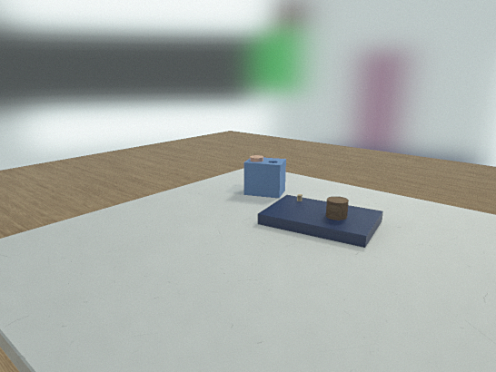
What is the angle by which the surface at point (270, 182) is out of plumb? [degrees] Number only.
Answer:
0
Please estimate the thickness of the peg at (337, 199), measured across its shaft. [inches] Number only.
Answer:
1.5
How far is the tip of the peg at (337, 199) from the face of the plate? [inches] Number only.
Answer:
1.2
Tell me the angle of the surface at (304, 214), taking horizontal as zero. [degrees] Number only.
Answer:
0
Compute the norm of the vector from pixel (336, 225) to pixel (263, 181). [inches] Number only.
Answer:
9.3
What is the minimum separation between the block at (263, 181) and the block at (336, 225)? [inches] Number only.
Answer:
1.4
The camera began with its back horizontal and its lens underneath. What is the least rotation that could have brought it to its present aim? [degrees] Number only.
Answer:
73
